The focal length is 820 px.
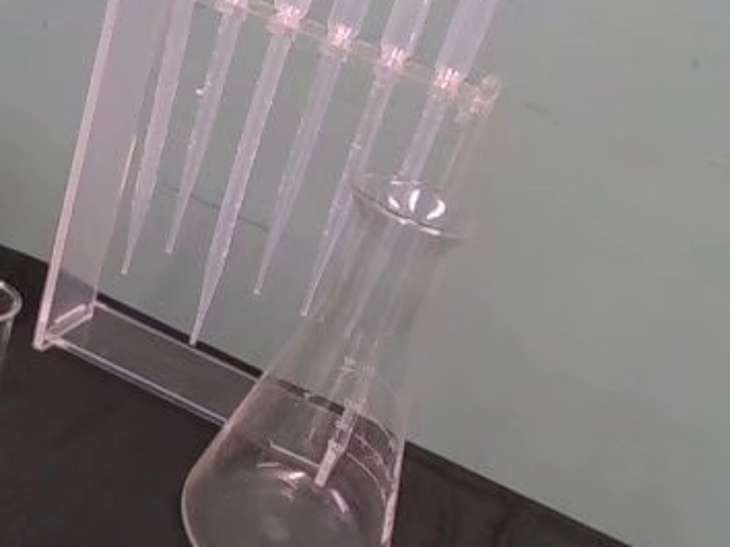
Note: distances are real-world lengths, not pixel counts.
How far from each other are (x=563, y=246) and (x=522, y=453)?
0.180 meters

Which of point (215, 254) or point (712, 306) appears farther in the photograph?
point (712, 306)

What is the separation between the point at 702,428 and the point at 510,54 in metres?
0.320

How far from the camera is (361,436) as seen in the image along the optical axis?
0.305 m

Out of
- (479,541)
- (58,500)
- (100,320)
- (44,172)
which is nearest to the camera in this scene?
(58,500)

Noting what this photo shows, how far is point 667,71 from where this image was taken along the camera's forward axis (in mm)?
581

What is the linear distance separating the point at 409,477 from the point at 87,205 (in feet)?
0.660

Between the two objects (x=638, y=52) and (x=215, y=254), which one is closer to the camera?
(x=215, y=254)

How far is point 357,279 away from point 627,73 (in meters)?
0.391

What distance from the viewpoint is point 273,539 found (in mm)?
302

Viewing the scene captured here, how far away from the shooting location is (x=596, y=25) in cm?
58.6

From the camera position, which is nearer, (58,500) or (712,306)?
(58,500)

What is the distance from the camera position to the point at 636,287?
624 millimetres

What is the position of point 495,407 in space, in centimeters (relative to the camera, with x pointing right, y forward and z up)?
(10.8, 68.1, -11.2)

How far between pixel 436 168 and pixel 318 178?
32.6 centimetres

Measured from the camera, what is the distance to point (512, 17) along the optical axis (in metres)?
0.601

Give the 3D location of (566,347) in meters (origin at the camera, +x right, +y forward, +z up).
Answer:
(0.157, 0.651, -0.059)

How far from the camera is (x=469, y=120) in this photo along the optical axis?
12.62 inches

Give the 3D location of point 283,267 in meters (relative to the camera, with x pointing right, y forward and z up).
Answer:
(-0.067, 0.662, 0.005)

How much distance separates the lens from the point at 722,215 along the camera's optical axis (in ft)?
1.952

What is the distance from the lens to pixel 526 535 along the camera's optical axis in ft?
1.267

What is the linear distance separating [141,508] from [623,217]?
1.419 feet

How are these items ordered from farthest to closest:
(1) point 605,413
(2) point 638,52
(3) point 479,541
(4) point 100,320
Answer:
(1) point 605,413
(2) point 638,52
(4) point 100,320
(3) point 479,541
